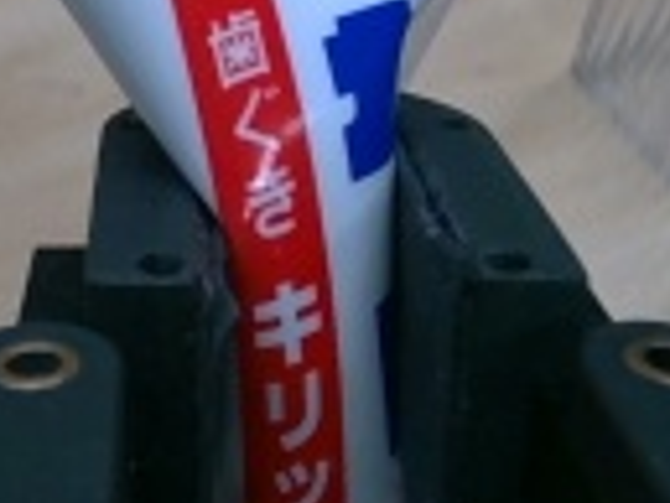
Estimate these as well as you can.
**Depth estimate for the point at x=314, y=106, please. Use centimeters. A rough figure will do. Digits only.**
9

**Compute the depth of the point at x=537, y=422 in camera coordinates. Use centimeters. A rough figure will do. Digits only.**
8

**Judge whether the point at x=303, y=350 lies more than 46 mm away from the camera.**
Yes

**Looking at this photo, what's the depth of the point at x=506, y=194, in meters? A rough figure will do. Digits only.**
0.09

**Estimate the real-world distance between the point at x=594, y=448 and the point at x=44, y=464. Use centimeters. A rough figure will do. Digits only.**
3

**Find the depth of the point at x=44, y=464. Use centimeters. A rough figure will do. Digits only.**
6

